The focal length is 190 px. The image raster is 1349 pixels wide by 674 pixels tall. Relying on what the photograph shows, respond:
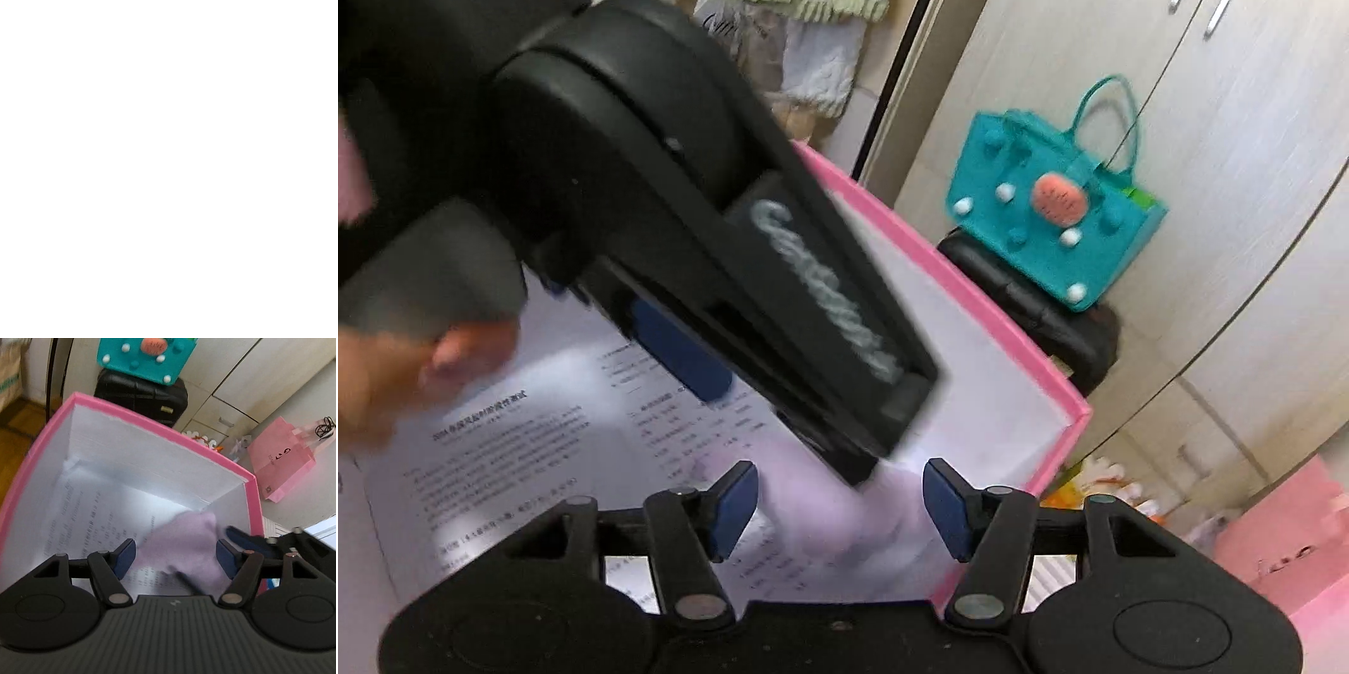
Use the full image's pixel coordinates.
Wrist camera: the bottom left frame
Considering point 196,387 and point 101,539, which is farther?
point 196,387

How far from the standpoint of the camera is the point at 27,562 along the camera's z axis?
132 mm

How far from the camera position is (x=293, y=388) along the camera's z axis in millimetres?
679

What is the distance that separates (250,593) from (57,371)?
3.764 ft

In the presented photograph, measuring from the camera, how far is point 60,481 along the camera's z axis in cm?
19.5

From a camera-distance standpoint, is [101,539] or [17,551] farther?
[101,539]

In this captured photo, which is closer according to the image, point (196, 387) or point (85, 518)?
point (85, 518)

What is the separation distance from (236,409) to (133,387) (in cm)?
57.1

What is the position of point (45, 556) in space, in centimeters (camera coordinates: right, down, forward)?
(-12.5, 5.2, 16.2)

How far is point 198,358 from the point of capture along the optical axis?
62.9cm

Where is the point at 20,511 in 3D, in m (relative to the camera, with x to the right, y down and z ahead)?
(-0.095, 0.005, 0.098)

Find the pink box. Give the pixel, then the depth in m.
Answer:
(161, 427), 0.156 m

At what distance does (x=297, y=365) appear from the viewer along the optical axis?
1.819 ft

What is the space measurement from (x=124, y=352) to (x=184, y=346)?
192mm

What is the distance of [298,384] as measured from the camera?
64.6 centimetres

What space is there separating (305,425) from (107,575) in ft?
2.909

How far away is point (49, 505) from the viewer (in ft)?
0.592

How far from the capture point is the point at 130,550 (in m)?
0.136
